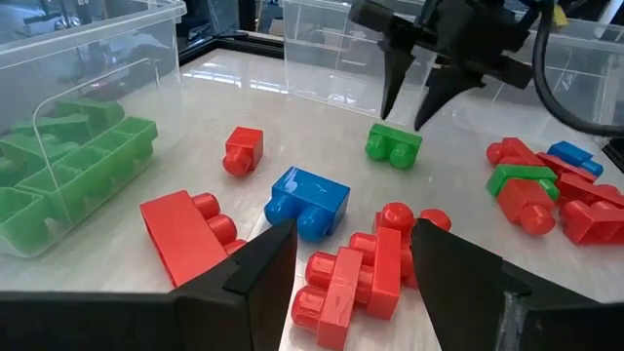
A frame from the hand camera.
Q: How long is the green block at x=393, y=144 at its longest point?
A: Best guess, 6.0 cm.
Q: Quick check: the green block at x=393, y=144 wider than 1.6 cm? (yes/no)
A: yes
Q: How wide is the red block at x=246, y=142, for grasping purposes?
A: 3.9 cm
Q: Which is closer to the camera if you compare the red block at x=246, y=142 and the blue block at x=308, y=198?
A: The blue block is closer to the camera.
